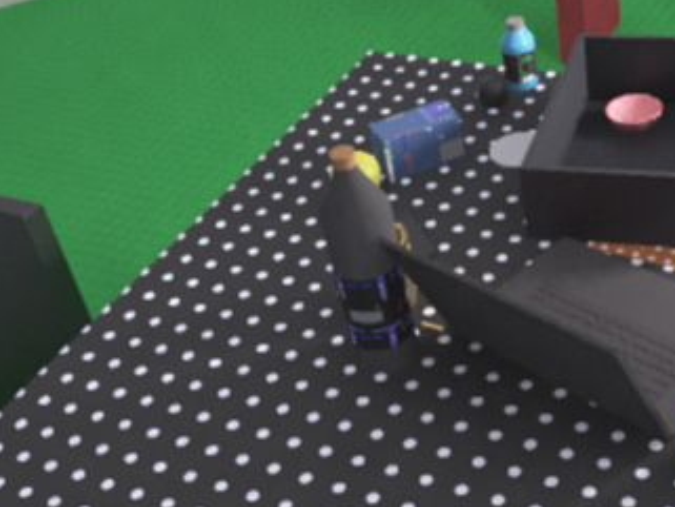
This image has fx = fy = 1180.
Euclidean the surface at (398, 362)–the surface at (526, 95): 2 feet
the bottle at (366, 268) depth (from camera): 5 feet
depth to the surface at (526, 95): 7 feet
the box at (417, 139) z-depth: 6 feet
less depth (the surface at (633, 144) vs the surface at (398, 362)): the surface at (398, 362)
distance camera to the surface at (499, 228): 6 feet
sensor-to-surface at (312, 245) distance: 6 feet
